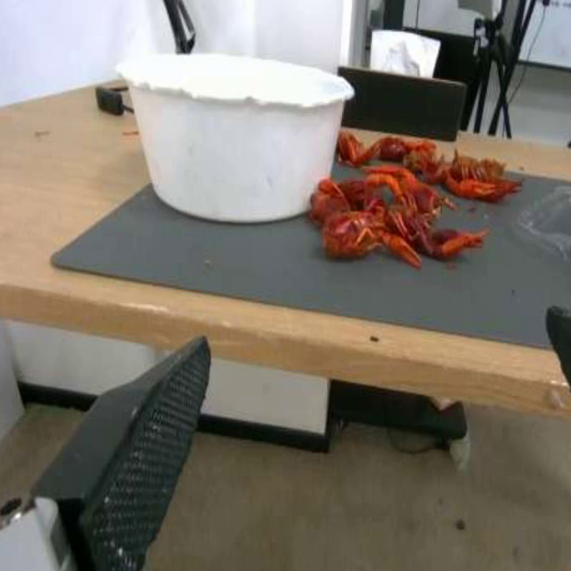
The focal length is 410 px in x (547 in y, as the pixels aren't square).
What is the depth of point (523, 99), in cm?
270.3
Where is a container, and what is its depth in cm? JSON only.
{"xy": [238, 131], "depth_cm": 33.0}
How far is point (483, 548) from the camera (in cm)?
105.2
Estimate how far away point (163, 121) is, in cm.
33.6
